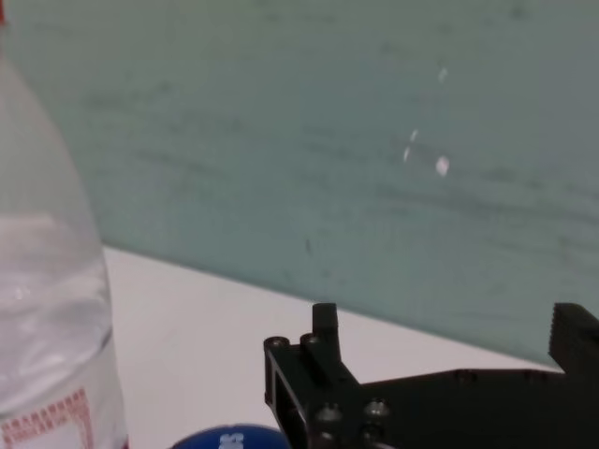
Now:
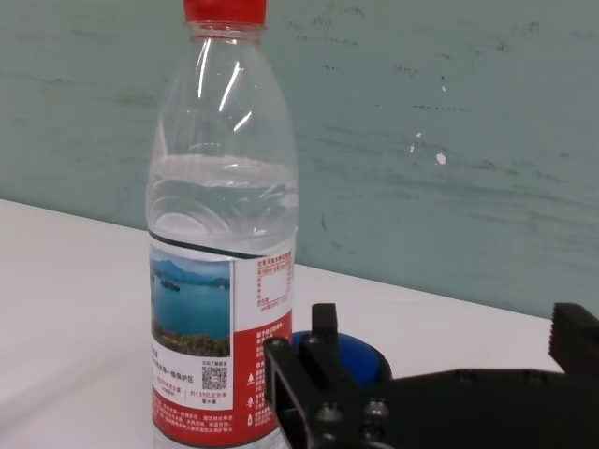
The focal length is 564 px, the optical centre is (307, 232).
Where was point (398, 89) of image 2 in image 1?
[384, 77]
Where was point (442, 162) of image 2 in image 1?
[442, 169]
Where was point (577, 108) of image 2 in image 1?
out of view
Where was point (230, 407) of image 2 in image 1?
out of view
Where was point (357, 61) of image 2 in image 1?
[333, 44]
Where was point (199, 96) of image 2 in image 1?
out of view
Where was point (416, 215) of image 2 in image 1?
[415, 237]
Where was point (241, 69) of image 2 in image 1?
out of view
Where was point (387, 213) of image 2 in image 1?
[381, 235]
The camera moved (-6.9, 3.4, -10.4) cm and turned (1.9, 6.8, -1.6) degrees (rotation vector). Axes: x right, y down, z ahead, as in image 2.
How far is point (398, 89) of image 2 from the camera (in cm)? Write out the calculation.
In image 1: (384, 77)
Lens distortion: small
Without the rotation = (384, 77) rotated by (-1.9, -6.8, 1.6) degrees = (320, 100)
Shift in x = 320 - 398 = -78 px
Pixels from centre = 320 - 307 = 13 px
Depth = (focal length * move right - pixels from centre * move ahead) / shift = (564 * (-6.9) - 13 * (-10.4)) / (-78) = (-3891.6 - (-135.2)) / (-78) = -3756.4 / (-78) = 48.2 cm
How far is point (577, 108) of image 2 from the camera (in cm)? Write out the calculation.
In image 1: out of view, so can't triangulate
Depth ~ 43.5 cm
